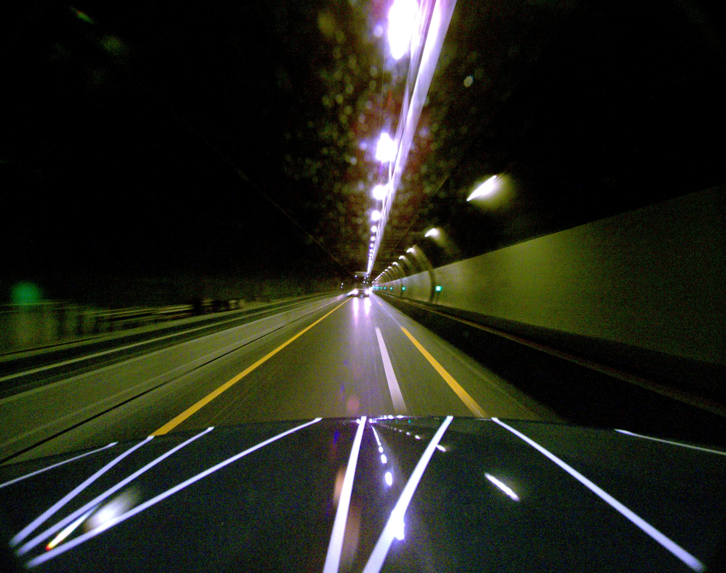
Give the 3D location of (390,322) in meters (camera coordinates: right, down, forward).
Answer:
(1.18, 1.52, 11.64)

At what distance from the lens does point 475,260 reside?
44.4 ft

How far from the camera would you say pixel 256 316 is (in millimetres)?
15202

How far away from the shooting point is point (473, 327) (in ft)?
32.5

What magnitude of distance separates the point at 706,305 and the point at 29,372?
44.4 feet

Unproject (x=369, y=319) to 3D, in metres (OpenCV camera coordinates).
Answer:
(0.24, 1.52, 12.74)

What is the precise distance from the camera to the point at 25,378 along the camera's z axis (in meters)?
5.21

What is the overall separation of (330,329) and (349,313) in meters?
5.73

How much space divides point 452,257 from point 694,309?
40.2 feet

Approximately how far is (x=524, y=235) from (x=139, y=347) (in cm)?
1309

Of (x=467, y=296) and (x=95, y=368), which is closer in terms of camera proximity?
(x=95, y=368)

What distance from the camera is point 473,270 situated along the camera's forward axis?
46.2ft

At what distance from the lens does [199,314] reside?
14.6 m

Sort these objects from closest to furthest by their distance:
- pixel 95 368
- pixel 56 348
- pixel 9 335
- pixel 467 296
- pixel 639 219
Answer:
1. pixel 639 219
2. pixel 95 368
3. pixel 9 335
4. pixel 56 348
5. pixel 467 296

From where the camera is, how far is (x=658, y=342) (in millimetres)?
5100

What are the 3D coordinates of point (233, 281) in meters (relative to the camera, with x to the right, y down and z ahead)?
(-10.60, -0.67, 20.62)

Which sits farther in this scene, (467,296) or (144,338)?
(467,296)

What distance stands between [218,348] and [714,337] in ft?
31.0

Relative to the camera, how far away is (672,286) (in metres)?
4.99

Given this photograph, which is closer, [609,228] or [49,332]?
[609,228]

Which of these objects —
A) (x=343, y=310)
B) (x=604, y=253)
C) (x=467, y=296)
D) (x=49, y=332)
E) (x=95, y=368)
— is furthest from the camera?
(x=343, y=310)

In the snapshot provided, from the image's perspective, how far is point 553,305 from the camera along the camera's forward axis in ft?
26.9

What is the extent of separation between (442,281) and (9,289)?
21.1 metres
